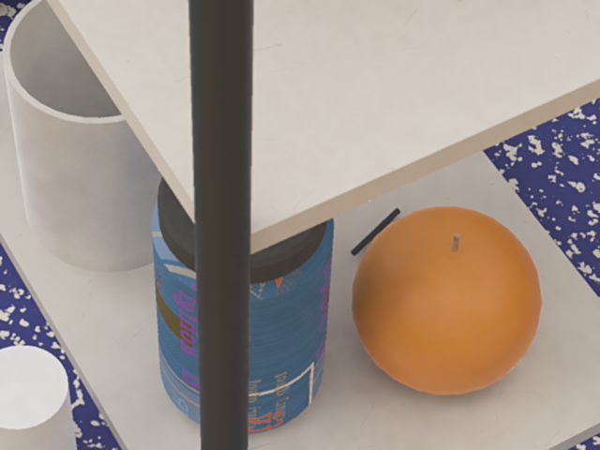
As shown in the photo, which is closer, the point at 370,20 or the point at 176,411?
the point at 370,20

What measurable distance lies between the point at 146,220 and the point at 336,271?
0.305ft

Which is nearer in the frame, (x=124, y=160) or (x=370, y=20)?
(x=370, y=20)

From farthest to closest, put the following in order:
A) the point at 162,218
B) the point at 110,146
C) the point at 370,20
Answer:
the point at 110,146
the point at 162,218
the point at 370,20

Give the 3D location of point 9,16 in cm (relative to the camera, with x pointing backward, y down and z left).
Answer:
(-97.8, -10.8, 15.0)

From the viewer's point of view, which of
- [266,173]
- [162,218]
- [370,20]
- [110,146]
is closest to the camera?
[266,173]

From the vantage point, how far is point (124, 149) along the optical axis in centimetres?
80.2

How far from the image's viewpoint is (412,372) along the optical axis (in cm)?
80.1

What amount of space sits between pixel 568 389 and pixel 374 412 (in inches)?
3.46

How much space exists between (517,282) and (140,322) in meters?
0.18

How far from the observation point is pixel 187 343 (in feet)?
2.54

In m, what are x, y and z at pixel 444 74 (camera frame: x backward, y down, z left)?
(-0.606, -0.048, -0.046)

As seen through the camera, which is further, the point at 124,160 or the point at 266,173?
the point at 124,160

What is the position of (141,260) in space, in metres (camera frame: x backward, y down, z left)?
(-0.871, 0.016, 0.073)

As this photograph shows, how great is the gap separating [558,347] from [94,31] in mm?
327

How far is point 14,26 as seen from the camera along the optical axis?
2.675ft

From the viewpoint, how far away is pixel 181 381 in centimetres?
80.3

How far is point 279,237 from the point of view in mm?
577

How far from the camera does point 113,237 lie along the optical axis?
2.795 ft

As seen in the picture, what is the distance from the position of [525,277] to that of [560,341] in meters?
0.07

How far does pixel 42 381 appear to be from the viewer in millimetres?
765

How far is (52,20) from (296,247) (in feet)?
0.61

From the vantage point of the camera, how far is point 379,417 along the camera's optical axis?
83.2 cm
